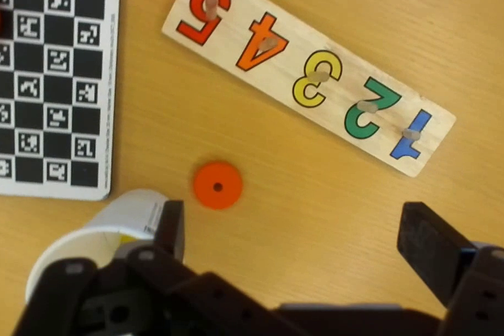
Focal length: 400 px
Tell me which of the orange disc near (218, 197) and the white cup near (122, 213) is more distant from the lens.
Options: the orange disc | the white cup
the orange disc
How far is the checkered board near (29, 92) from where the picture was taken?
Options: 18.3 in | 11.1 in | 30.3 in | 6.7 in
11.1 in
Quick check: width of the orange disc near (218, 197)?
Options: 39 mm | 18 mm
39 mm
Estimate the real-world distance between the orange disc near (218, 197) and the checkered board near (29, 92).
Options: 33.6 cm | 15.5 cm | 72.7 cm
15.5 cm
